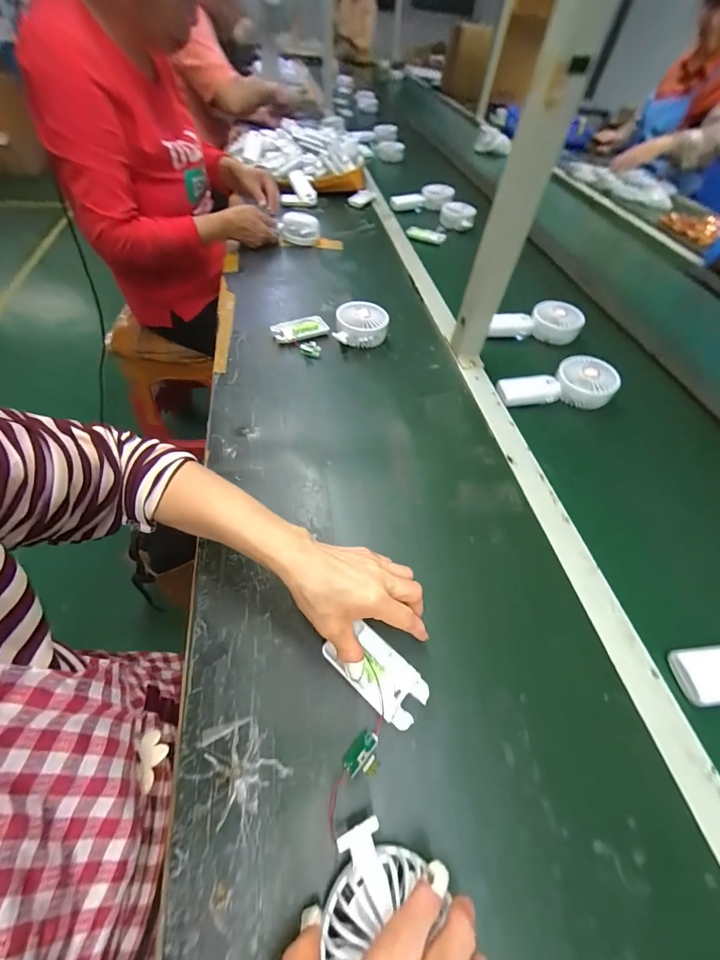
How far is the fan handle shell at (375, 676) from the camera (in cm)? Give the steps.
Edge pixels: (324, 643), (409, 728)
Real size ≈ 10.9 cm
Apparent size = √((409 − 324)² + (728 − 643)²) = 120 px
Focal length ≈ 360 px
Distance = focal length × real size / apparent size = 360 × 10.9 / 120 = 32.7 cm
